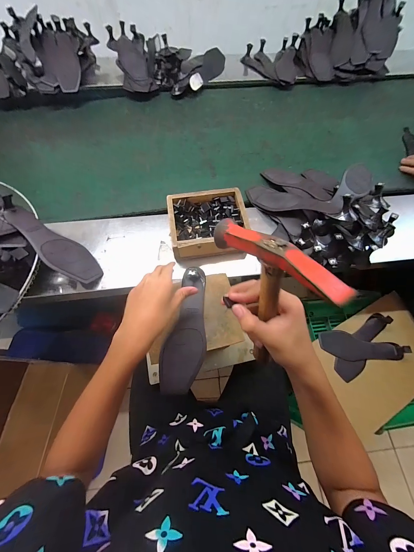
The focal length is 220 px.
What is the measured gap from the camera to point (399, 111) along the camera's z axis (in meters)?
0.793

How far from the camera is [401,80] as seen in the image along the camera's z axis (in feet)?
2.732

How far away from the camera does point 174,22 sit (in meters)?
1.276

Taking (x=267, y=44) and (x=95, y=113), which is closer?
(x=95, y=113)

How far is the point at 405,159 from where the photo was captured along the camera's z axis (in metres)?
0.675

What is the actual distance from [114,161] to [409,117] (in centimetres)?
105.0

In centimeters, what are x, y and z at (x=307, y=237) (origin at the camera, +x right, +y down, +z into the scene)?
(23.7, -9.2, 51.3)

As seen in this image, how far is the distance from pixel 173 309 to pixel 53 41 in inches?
41.62

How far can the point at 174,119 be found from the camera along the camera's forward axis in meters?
0.753

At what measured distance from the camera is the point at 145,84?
777 mm

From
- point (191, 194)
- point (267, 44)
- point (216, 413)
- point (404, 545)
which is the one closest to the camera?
point (404, 545)

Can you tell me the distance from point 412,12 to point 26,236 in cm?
265.8

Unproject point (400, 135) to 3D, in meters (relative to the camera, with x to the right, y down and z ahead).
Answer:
(0.653, -0.474, 0.735)

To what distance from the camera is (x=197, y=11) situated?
4.146ft

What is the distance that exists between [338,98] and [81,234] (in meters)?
0.988

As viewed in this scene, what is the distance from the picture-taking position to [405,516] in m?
0.260

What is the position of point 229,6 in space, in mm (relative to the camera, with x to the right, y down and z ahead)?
(131, -1562, 1263)

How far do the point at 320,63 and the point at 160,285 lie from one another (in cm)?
109.3

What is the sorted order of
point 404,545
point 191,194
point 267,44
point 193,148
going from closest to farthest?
point 404,545 < point 191,194 < point 193,148 < point 267,44

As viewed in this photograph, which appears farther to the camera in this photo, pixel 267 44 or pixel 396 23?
pixel 267 44

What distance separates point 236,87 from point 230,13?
3.261 ft

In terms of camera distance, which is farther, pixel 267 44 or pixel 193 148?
pixel 267 44

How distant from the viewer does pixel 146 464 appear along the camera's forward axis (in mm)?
336
